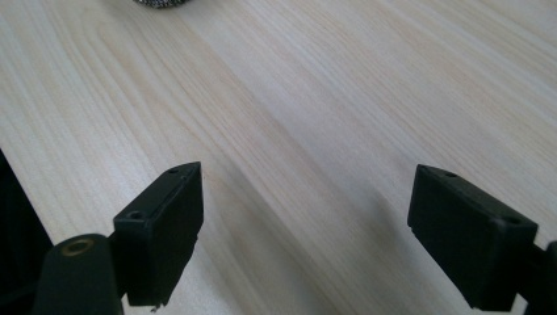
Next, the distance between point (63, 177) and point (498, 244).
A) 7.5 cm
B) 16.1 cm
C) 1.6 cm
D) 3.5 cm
B
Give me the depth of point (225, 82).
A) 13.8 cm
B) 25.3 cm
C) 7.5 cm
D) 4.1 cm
A
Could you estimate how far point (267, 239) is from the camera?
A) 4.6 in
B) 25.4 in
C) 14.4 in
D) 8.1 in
A
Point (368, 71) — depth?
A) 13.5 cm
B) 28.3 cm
A
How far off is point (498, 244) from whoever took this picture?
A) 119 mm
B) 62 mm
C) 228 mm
B
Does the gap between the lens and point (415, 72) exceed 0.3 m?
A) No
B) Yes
A
